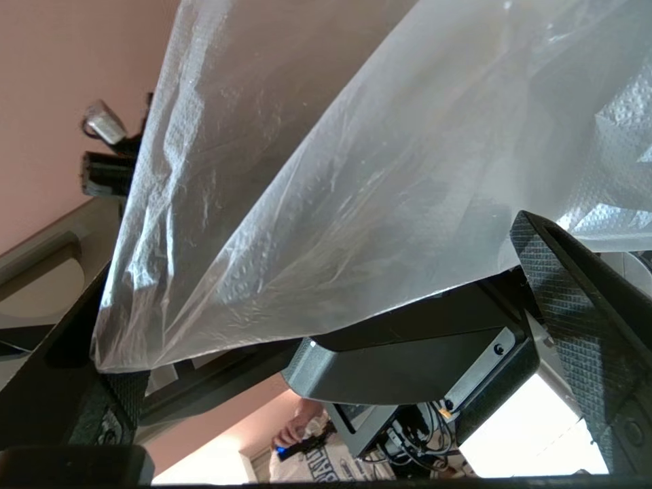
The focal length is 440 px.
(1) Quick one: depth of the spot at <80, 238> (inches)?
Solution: 33.7
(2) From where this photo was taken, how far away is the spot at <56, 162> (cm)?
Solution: 73.4
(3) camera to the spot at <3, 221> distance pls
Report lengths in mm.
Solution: 750
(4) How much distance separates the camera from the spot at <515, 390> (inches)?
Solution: 16.9
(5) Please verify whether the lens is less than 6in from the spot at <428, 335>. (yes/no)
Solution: no
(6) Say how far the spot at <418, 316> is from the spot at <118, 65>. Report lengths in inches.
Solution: 24.4
